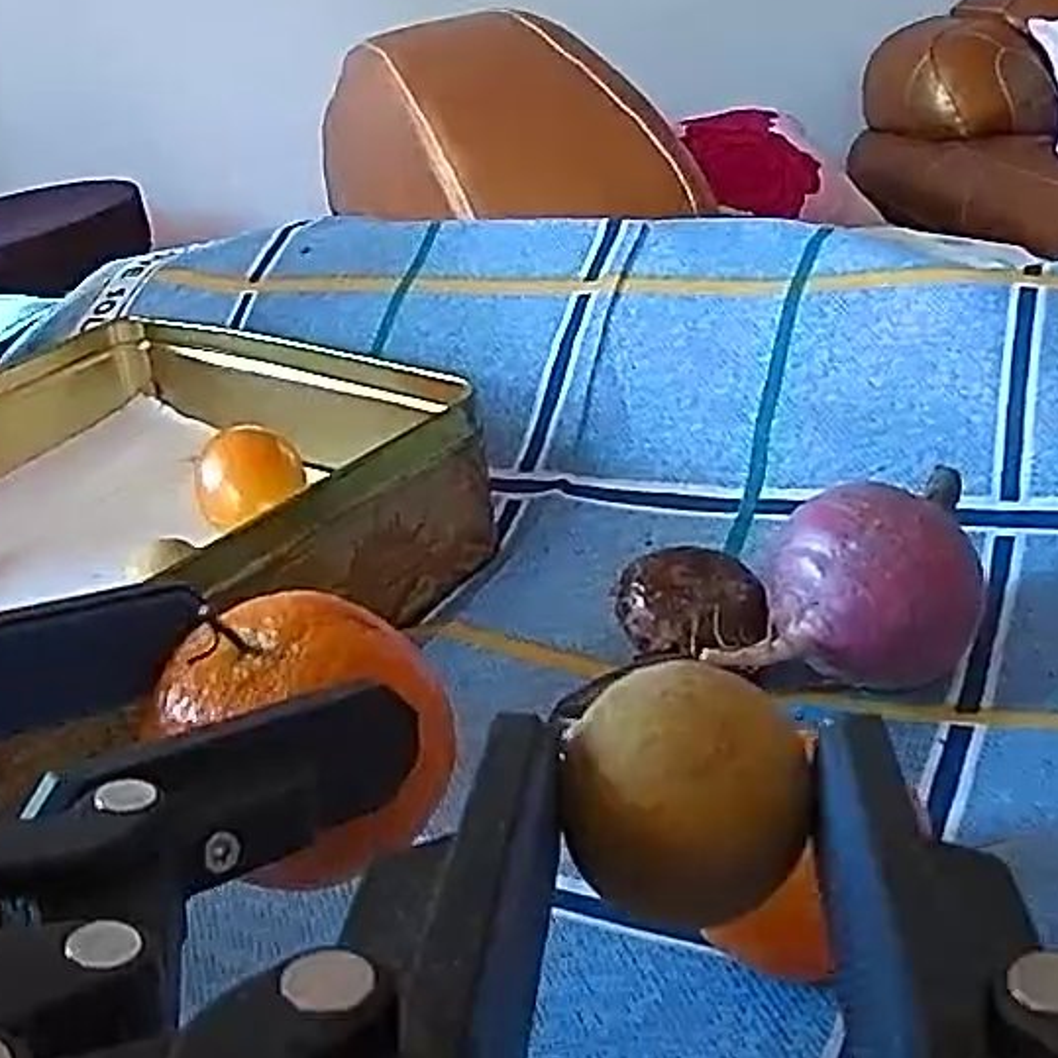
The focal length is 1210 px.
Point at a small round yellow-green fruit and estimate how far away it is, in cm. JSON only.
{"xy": [689, 797], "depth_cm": 11.1}
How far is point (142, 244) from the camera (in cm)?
200.5
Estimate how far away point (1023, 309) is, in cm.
35.5
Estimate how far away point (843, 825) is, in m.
0.105
